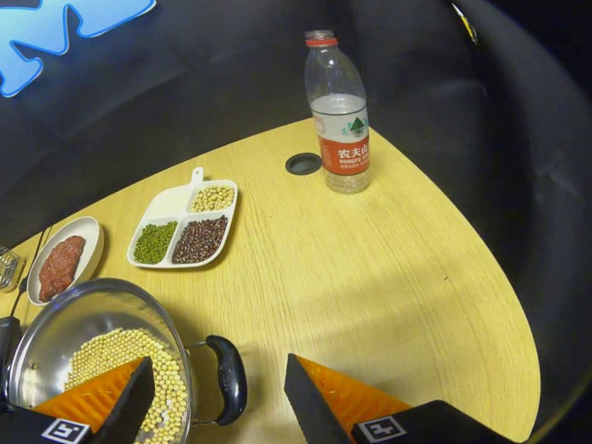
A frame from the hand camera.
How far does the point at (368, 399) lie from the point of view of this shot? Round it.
~0.09 m
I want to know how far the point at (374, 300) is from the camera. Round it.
~0.23 m
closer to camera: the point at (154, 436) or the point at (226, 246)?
The point at (154, 436)
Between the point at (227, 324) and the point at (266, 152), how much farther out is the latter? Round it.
~0.20 m
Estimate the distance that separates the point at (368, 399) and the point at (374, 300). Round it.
~0.15 m
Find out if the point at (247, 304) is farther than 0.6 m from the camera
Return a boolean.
False
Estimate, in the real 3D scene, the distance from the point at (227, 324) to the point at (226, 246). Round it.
~0.11 m
